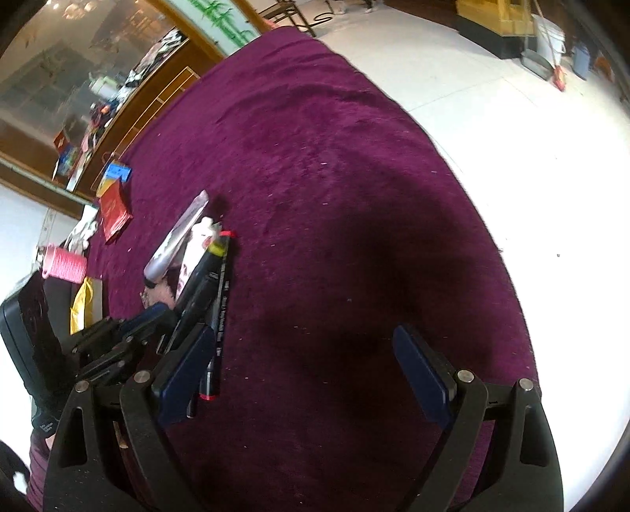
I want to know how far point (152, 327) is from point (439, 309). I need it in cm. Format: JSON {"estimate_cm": 21.1}
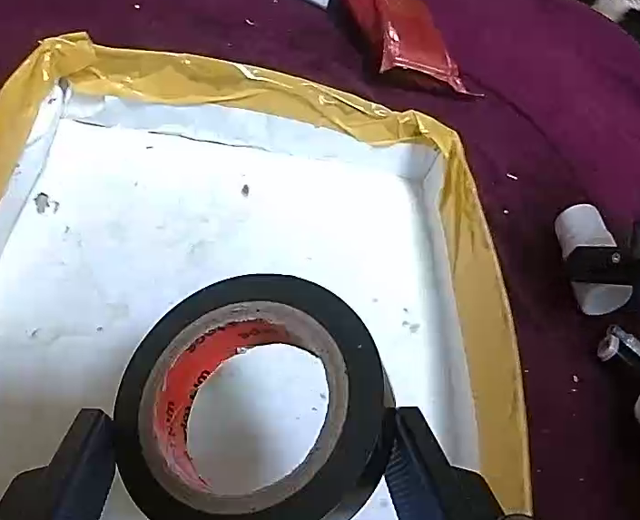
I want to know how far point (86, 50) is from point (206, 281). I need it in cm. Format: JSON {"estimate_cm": 10.6}
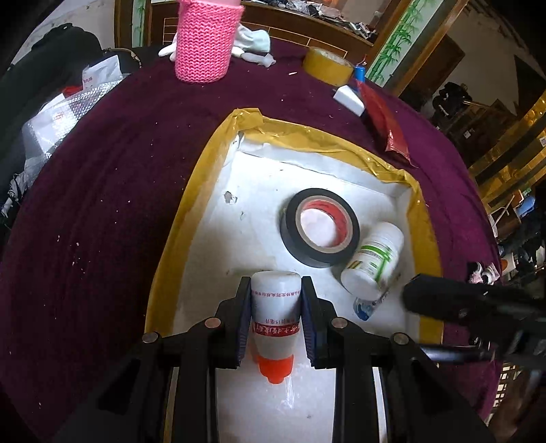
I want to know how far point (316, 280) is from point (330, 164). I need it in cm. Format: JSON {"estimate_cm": 10.1}
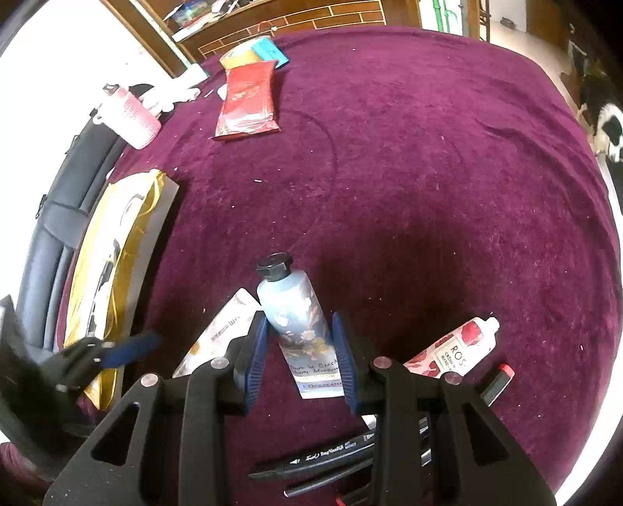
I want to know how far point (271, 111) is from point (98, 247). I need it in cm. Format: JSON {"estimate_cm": 34.2}
